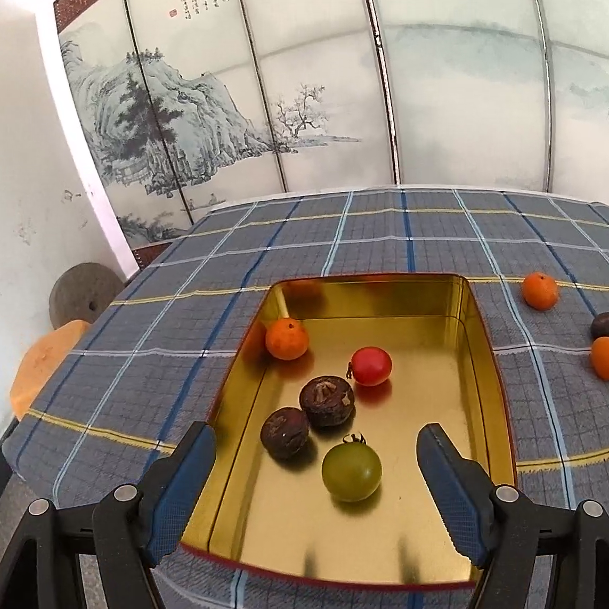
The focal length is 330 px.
Prompt: Planning a pinch grasp on the orange located at (x=287, y=340): how wide is it? No need to be exact.
Response: Approximately 4 cm

Prompt: Which lies at a shorter distance from the camera: the orange located at (x=287, y=340) or the gold tin tray?
Response: The gold tin tray

Prompt: From this vantage point, how far off is the smooth round green tomato? No need to be exact.
Response: Approximately 17 cm

